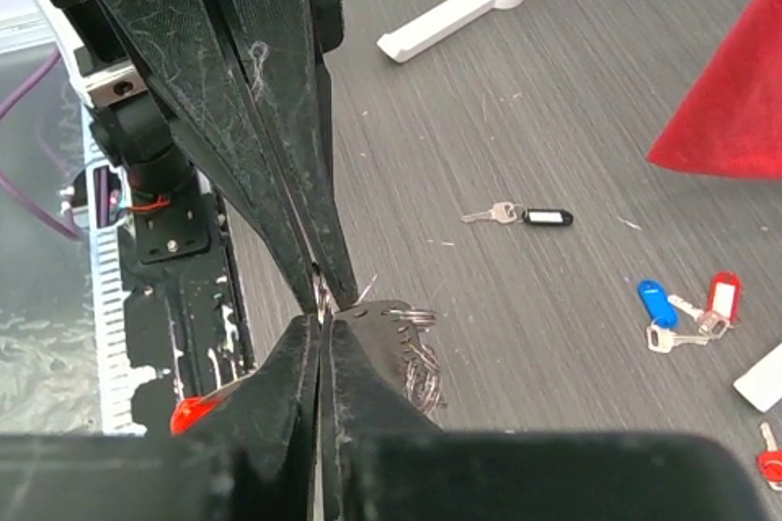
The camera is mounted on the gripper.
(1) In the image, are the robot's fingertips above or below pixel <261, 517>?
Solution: The robot's fingertips appear above pixel <261, 517> in the image.
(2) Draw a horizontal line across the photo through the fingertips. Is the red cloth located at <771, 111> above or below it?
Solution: The red cloth located at <771, 111> appears above the fingertips in the photo.
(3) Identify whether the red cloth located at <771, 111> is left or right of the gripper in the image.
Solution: Right, I think.
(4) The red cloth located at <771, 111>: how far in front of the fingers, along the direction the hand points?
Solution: Roughly 26.3 centimetres ahead of the tips.
